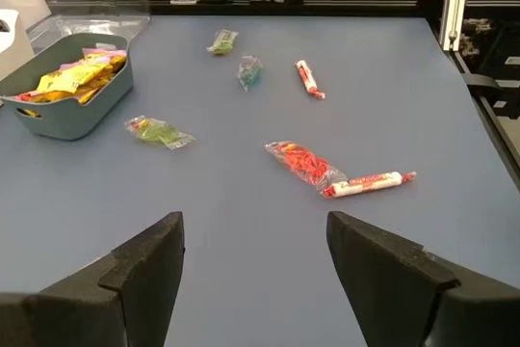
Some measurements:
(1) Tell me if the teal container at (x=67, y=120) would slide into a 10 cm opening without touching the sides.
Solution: No
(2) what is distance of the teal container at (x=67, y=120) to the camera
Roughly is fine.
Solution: 0.33 m
